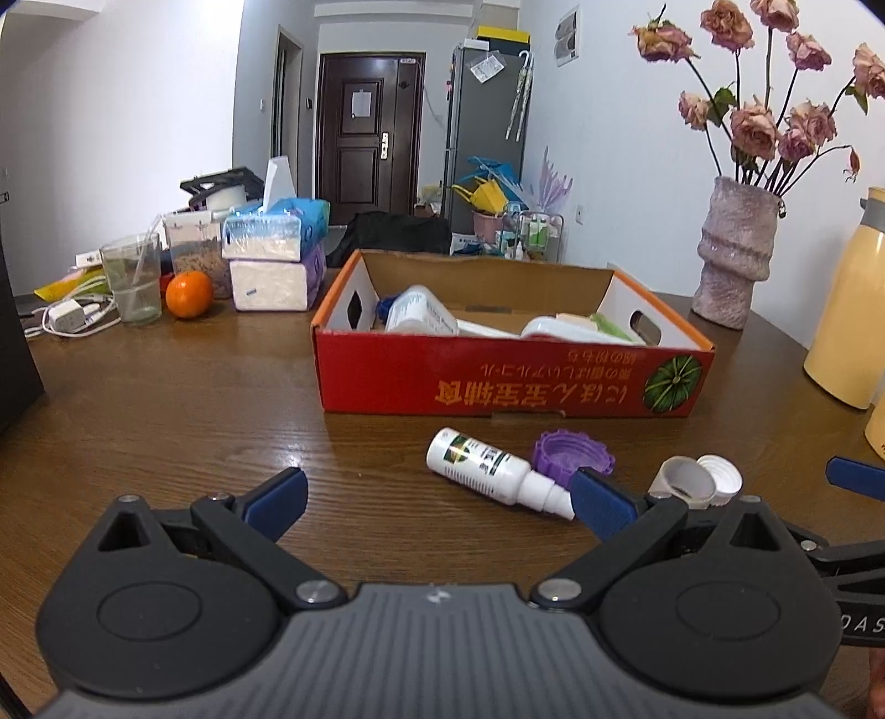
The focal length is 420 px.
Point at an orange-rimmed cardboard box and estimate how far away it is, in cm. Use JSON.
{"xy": [370, 370], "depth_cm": 29.0}
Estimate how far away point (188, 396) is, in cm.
31.2
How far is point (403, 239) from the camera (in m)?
1.723
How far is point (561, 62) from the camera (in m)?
1.817
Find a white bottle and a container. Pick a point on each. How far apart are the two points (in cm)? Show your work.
White bottle: pixel (493, 473), depth ≈ 23.3 cm
Container: pixel (192, 233), depth ≈ 45.4 cm
Difference across the image ≈ 43.0 cm
Depth difference = 45.4 - 23.3 = 22.1 cm
Total distance = √(difference across the image² + depth difference²) = √(43.0² + 22.1²) = 48.3 cm
